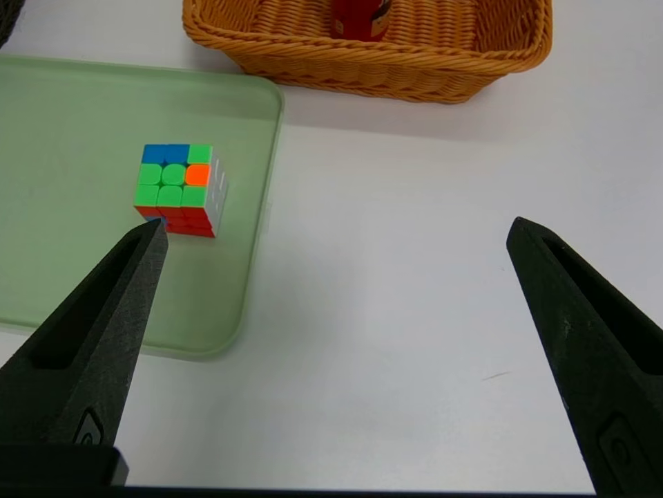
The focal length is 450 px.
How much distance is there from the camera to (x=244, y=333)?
0.353 m

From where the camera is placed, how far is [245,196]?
0.397 m

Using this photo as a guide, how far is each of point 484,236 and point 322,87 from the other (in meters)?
0.207

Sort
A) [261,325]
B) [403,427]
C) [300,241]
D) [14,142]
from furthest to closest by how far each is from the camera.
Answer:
[14,142] → [300,241] → [261,325] → [403,427]

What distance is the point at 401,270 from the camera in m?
0.378

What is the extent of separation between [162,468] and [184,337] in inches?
3.75

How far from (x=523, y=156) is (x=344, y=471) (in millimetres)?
312

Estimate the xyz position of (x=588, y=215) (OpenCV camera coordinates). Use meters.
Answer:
(0.221, -0.029, 0.403)

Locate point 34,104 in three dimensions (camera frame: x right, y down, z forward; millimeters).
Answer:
(-299, -146, 426)

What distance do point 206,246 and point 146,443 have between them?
0.160 metres

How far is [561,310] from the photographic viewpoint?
0.094m

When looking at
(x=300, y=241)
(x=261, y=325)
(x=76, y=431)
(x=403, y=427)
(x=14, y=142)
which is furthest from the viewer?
(x=14, y=142)

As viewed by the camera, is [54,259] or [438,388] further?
[54,259]

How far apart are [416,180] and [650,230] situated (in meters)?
0.201

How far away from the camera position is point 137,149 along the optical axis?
411mm

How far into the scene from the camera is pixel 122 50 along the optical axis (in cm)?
45.6

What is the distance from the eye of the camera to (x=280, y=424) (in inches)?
12.97

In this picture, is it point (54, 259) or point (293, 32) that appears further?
point (293, 32)

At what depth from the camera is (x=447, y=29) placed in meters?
0.469

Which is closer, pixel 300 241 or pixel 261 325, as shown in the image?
pixel 261 325

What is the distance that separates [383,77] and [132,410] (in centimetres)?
34.7

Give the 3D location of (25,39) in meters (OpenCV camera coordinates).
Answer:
(-0.331, -0.228, 0.458)

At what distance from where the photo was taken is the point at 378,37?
17.47 inches
